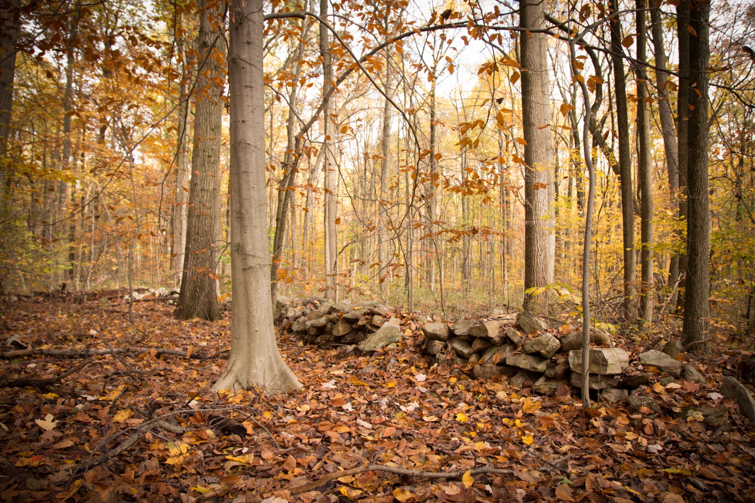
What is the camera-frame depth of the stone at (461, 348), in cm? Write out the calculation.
Edge pixels: (448, 341), (470, 354)
Actual span parallel to the image plane ≈ 31.2 cm
Apparent span = √((470 − 448)² + (354 − 341)²) = 26 px
Focal length ≈ 340 px
Distance from the camera = focal length × actual span / apparent span = 340 × 31.2 / 26 = 408.0 cm
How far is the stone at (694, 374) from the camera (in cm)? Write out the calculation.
Edge pixels: (684, 364), (705, 383)
Actual span parallel to the image plane ≈ 26.5 cm
Apparent span = √((705 − 684)² + (383 − 364)²) = 28 px
Distance from the camera = focal length × actual span / apparent span = 340 × 26.5 / 28 = 321.8 cm
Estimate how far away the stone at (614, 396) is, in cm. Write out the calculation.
Edge pixels: (600, 393), (627, 395)
Actual span parallel to the image plane ≈ 24.3 cm
Apparent span = √((627 − 600)² + (395 − 393)²) = 27 px
Distance from the camera = focal length × actual span / apparent span = 340 × 24.3 / 27 = 306.0 cm
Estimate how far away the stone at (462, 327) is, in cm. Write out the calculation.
Edge pixels: (451, 325), (476, 323)
Actual span parallel to the image plane ≈ 31.3 cm
Apparent span = √((476 − 451)² + (325 − 323)²) = 25 px
Distance from the camera = focal length × actual span / apparent span = 340 × 31.3 / 25 = 425.7 cm
